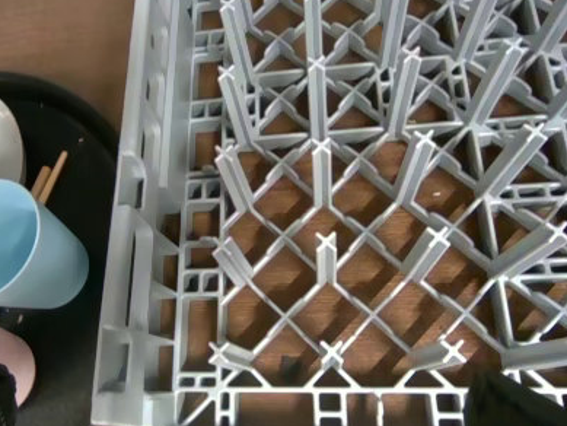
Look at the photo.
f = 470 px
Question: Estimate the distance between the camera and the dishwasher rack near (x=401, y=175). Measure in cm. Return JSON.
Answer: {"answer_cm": 29.9}

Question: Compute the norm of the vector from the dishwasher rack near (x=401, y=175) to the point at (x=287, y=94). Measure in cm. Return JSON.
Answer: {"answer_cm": 11.1}

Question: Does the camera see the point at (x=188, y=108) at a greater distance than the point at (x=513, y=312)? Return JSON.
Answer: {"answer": true}

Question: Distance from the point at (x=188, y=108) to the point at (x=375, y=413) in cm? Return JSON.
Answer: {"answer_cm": 24.7}

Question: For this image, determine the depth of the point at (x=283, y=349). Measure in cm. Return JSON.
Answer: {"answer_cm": 30.4}

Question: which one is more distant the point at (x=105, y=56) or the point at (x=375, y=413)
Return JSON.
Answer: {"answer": "point at (x=105, y=56)"}

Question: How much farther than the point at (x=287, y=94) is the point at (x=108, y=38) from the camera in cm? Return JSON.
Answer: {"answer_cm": 6.2}

